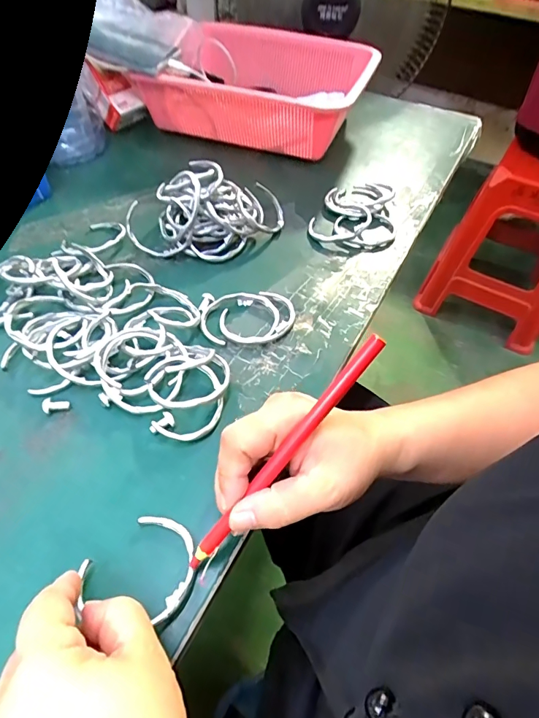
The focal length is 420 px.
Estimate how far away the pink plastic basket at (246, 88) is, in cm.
56.3
